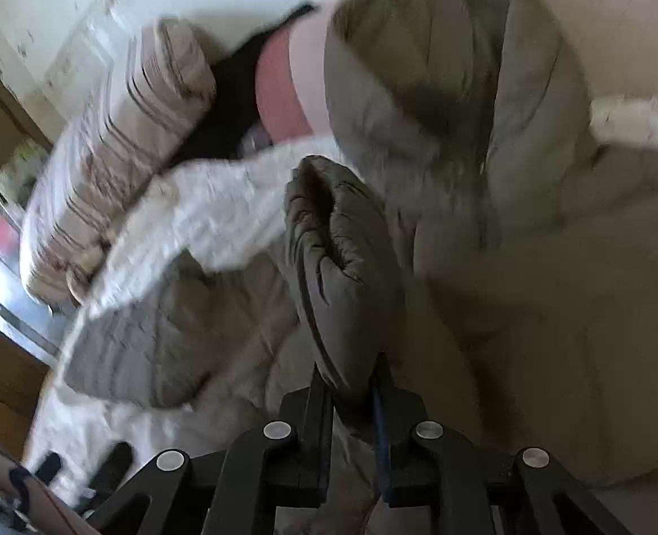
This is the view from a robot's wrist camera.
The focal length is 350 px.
Which one is more distant from the lens: the spot at (456, 322) or the spot at (252, 112)?
=> The spot at (252, 112).
Tell which is farther away: the spot at (135, 324) or the spot at (255, 127).
=> The spot at (255, 127).
Depth comparison between the spot at (372, 170) and the spot at (513, 205): which is farther?
=> The spot at (372, 170).
How long would a straight line from the spot at (456, 322) to the spot at (255, 127) be in metres?
=> 0.501 m.
How far away does the spot at (257, 365) sit from the point where this was shot in metres?
=> 0.261 m.
how far away is the spot at (252, 112) from the spot at (372, 170)
(in metres)
=> 0.345 m.
Roughly how far is the spot at (135, 324) from the spot at (513, 205) in the actual scene in metres?
=> 0.437 m.
